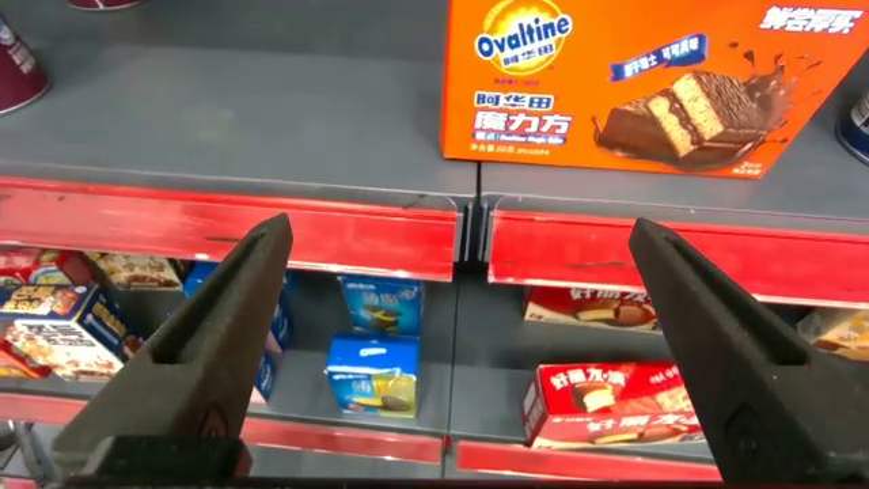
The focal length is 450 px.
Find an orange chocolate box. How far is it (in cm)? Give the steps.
Pixel: (613, 82)
Edges: (443, 89), (834, 89)
Apparent size = 834 - 443 = 391 px
Actual size: about 17.6 cm
Distance from the camera = focal length * actual size / apparent size = 450 * 17.6 / 391 = 20.3 cm
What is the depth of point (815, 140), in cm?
26.1
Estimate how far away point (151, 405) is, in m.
0.07
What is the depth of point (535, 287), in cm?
59.5
